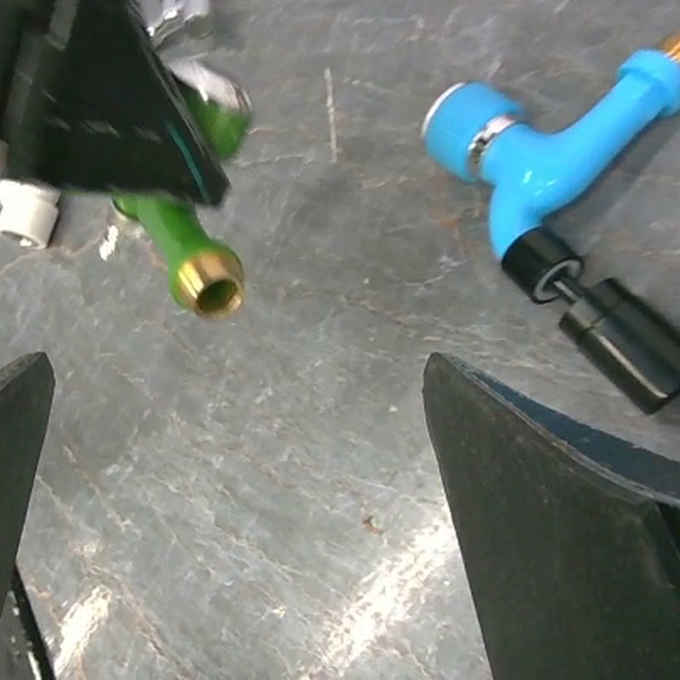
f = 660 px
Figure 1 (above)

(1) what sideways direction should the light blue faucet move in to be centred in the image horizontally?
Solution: Left.
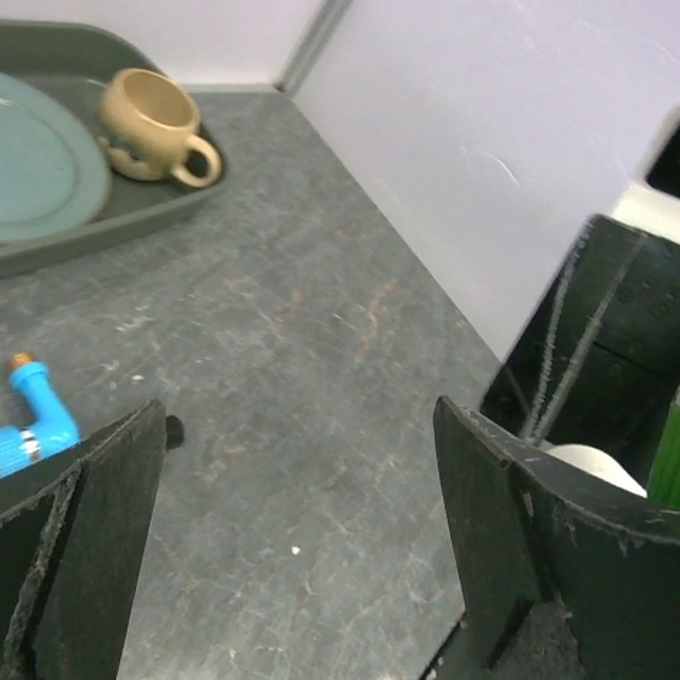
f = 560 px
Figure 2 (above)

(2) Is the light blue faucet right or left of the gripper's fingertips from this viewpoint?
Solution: Left.
